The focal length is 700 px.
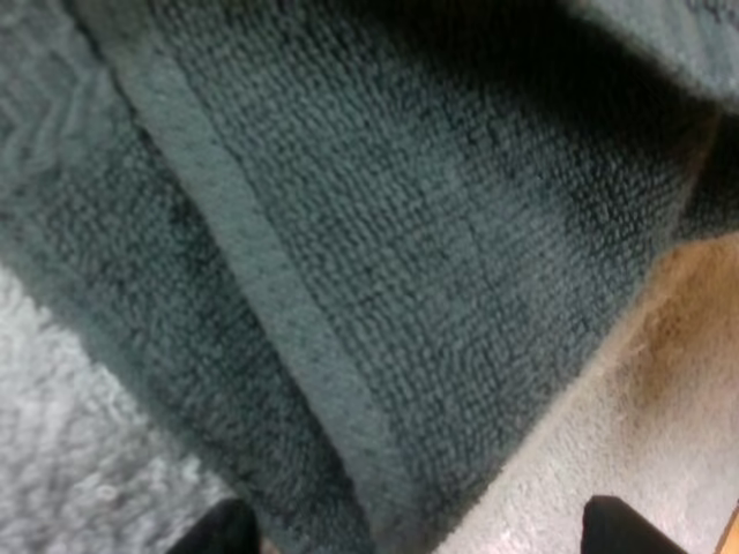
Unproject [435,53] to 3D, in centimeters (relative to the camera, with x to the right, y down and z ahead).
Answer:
(0.9, -4.1, 12.4)

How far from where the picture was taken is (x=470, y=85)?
129 mm

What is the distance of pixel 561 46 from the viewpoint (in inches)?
5.64

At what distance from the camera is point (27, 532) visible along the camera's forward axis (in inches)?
3.21

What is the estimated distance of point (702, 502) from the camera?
0.240 meters

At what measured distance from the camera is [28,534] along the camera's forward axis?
0.082 m

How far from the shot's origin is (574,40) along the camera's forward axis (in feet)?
0.474

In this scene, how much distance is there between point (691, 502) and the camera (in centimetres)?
23.2

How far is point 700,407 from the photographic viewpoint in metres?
0.236

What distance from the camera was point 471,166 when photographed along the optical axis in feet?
0.420
